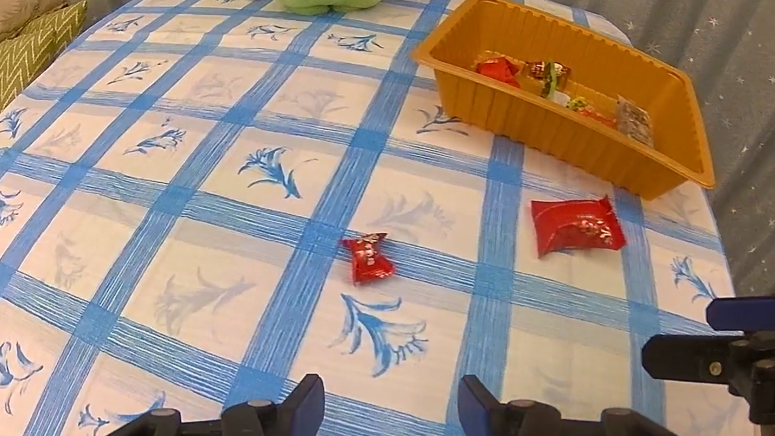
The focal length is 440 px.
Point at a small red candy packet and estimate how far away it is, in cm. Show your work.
Location: (366, 258)
Edge pixels: (363, 234), (373, 281)
Size in pixels = sqrt((373 - 363)^2 + (281 - 234)^2) = 48 px
Real size: about 3.1 cm
Distance = focal length * real size / size in pixels = 440 * 3.1 / 48 = 28.4 cm
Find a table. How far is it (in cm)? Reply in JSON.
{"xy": [710, 232], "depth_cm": 34.3}
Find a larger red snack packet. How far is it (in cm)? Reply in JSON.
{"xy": [576, 226], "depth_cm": 28.8}
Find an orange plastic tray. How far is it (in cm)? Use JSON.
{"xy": [658, 154], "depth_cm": 29.5}
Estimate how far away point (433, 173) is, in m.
0.341
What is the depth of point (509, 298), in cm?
28.0
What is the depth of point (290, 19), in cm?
48.3
